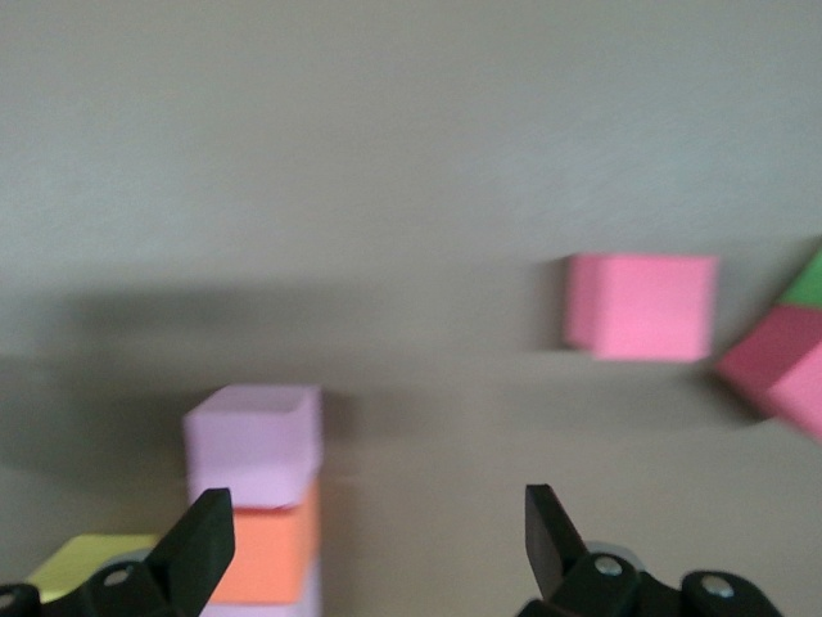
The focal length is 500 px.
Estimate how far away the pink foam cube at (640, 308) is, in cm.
28.6
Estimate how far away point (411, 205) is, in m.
0.333
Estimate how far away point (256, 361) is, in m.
0.352
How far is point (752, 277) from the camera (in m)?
0.333
